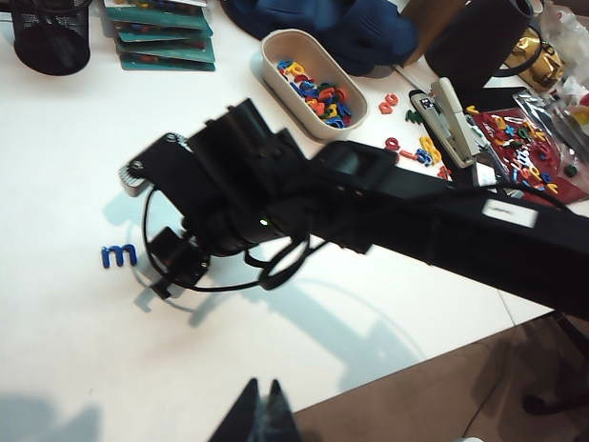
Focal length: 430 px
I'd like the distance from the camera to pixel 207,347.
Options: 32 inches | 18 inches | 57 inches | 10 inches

18 inches

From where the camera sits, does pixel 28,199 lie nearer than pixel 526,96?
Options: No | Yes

Yes

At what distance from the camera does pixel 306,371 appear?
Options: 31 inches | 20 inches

20 inches

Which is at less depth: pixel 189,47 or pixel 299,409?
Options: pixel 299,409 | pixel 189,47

pixel 299,409

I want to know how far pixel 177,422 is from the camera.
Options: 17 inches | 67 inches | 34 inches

17 inches

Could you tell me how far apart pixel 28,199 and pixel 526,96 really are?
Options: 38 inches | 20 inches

38 inches

